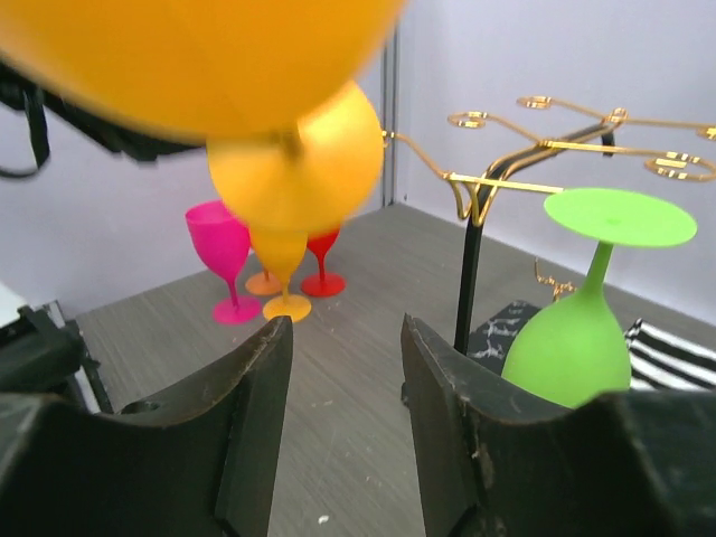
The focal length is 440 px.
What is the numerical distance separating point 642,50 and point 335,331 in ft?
1.894

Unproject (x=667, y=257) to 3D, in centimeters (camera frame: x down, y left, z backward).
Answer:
(-2.4, -47.8, -65.9)

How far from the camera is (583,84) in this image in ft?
2.197

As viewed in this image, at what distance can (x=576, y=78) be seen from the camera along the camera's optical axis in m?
0.676

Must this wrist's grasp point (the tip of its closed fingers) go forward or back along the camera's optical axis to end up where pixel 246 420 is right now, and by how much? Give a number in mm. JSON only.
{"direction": "back", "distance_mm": 62}

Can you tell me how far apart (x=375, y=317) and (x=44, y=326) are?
0.406 meters

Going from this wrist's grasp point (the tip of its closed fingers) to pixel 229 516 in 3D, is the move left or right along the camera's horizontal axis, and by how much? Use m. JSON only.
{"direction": "left", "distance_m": 0.019}

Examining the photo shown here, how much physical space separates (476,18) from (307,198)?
0.765 m

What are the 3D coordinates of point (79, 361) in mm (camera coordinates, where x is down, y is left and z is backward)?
(88, 271, -434)

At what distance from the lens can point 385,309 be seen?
0.670 m

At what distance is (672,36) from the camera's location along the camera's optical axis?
57.0 cm

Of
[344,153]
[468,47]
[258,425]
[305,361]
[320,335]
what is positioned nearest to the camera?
[258,425]

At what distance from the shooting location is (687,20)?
1.817ft

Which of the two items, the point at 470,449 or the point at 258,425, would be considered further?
the point at 258,425

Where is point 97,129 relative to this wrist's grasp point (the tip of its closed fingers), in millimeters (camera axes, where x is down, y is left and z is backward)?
(-79, 106, -36)

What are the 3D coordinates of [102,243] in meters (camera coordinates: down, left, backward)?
(-0.050, 0.414, -0.723)

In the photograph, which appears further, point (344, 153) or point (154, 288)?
point (154, 288)

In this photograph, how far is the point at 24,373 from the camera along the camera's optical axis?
1.278 ft

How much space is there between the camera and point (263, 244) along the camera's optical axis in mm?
583

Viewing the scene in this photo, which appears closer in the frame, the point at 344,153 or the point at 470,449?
the point at 470,449

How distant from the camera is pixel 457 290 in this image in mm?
711

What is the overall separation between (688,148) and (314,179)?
647 millimetres

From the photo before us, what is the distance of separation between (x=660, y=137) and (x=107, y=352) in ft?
2.727

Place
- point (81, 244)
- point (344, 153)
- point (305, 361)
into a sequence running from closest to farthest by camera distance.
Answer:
point (344, 153), point (305, 361), point (81, 244)

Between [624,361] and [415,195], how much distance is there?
0.798 meters

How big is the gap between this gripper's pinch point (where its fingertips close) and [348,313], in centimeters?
51.6

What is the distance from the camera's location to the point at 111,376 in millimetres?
561
